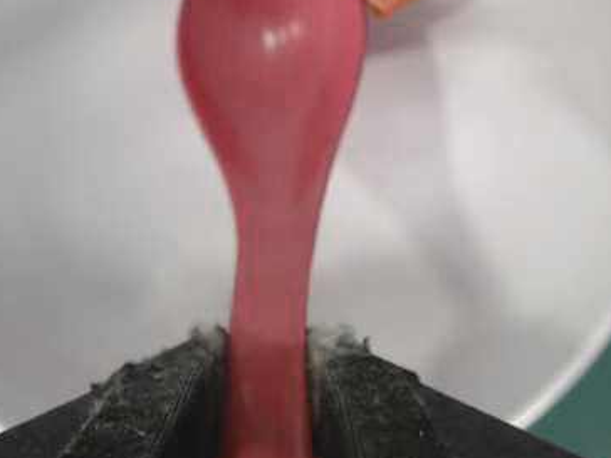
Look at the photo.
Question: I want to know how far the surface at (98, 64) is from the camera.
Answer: 23.4 cm.

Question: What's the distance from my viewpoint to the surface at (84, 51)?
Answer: 23.3 cm.

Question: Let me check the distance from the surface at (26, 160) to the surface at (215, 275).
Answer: 4.7 cm.

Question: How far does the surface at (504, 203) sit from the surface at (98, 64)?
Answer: 9.2 cm.

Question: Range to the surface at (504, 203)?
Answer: 20.2 cm.

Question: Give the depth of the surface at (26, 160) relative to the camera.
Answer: 23.1 cm.

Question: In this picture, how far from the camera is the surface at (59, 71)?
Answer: 23.2 cm.

